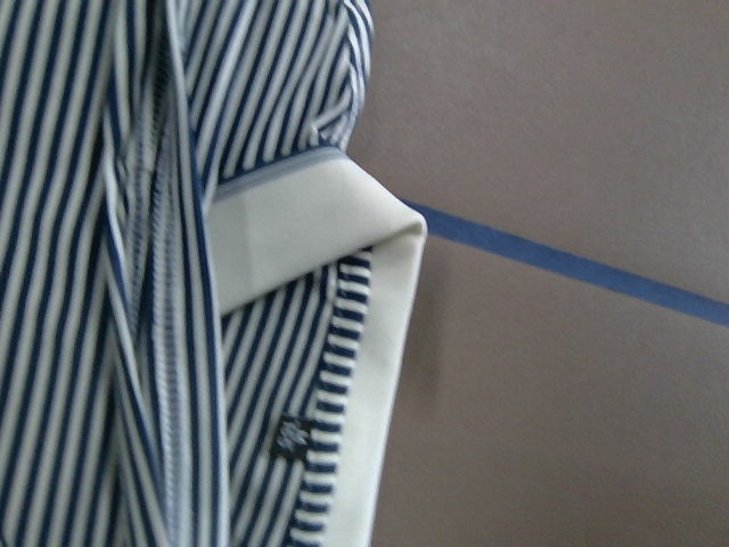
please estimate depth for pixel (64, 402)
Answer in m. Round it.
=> Around 0.16 metres.
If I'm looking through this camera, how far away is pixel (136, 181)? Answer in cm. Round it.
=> Roughly 17 centimetres.
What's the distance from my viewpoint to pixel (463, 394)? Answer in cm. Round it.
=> I'd estimate 21 centimetres.
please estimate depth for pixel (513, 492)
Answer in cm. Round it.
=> Roughly 21 centimetres.
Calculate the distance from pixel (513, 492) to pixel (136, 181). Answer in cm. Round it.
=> I'd say 18 centimetres.
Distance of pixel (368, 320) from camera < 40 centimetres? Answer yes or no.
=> Yes.
